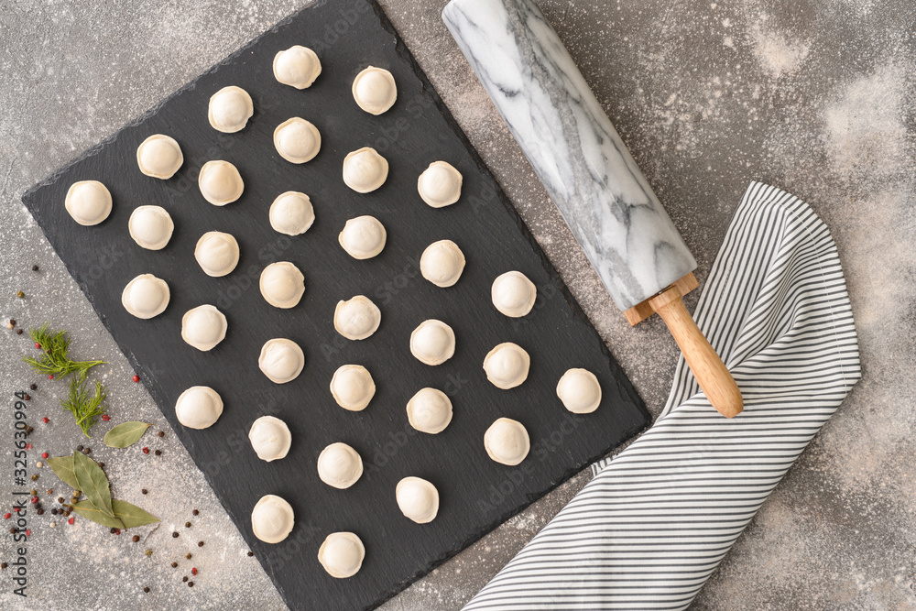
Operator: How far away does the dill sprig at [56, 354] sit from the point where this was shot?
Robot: roughly 20.4 inches
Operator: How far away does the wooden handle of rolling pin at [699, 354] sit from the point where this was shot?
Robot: roughly 17.5 inches
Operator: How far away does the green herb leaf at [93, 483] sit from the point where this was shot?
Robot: roughly 20.4 inches
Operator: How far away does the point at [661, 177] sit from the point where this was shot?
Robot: roughly 19.8 inches
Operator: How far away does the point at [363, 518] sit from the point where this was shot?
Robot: roughly 19.8 inches
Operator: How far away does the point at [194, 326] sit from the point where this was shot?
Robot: roughly 19.4 inches
